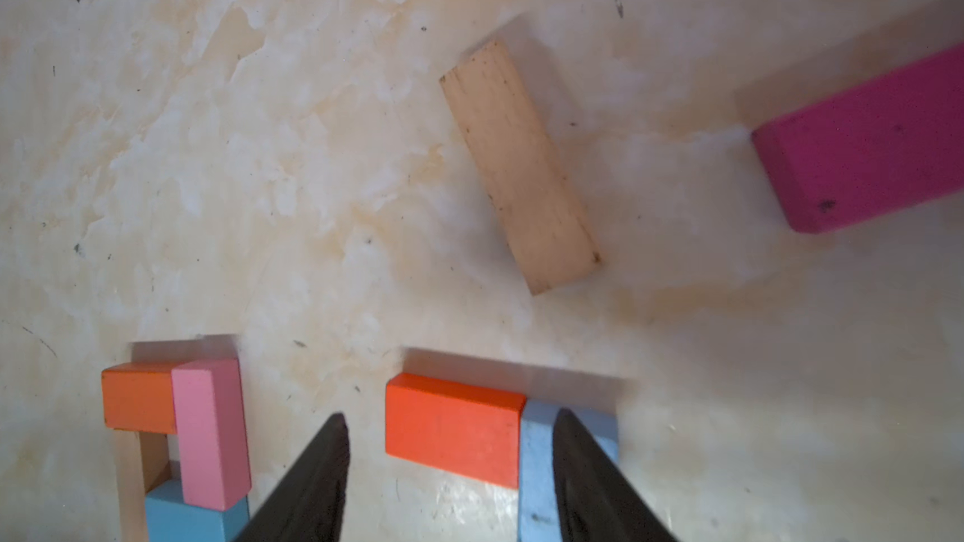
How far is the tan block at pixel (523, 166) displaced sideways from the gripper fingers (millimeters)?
right by 24 millimeters
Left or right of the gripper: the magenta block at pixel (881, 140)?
right
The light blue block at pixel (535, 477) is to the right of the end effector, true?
yep
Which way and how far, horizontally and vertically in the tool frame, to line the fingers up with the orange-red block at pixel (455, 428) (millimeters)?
right by 4 millimeters; down by 28 millimeters
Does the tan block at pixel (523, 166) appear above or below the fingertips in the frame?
above
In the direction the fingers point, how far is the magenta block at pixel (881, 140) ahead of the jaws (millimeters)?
24 millimeters
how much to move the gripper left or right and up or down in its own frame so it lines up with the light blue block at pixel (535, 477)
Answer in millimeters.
right by 28 millimeters; down by 30 millimeters
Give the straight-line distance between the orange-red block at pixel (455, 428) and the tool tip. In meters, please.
0.04 meters
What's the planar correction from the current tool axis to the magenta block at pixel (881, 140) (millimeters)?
right by 101 millimeters; up by 65 millimeters
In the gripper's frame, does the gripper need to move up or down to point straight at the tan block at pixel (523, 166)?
up
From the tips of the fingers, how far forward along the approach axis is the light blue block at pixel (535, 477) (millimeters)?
10 millimeters
